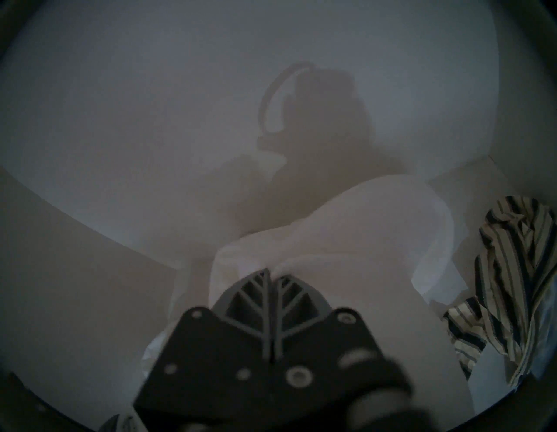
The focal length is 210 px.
1. Is pixel (350, 25) nearer the camera than pixel (301, 136), or is it the reverse?
A: pixel (301, 136) B: pixel (350, 25)
B
2. Let me know the depth of pixel (318, 355).
A: 0.033 metres B: 0.058 metres
B
3. Would pixel (311, 169) be farther from the viewpoint than pixel (252, 119)?
A: No B: Yes
B
4. Please identify which of pixel (293, 72) and pixel (200, 175) is nearest the camera.
A: pixel (200, 175) B: pixel (293, 72)
B
